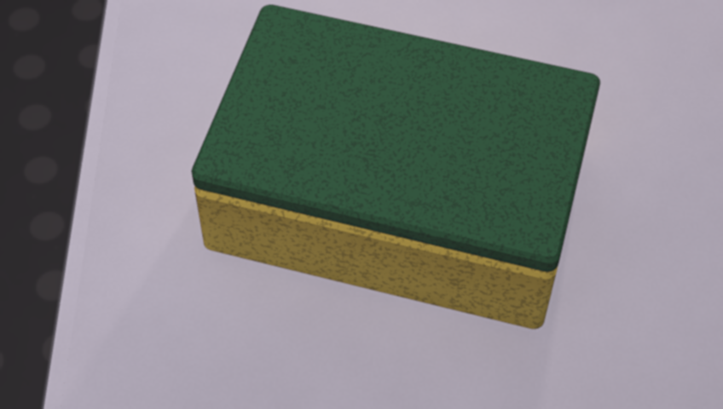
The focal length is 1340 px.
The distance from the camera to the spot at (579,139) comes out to 31.8 cm.
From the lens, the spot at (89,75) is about 100.1 cm away.
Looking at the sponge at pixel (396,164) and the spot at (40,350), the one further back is the spot at (40,350).
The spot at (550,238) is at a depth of 30.2 cm.
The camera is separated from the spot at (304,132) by 31.8 cm.
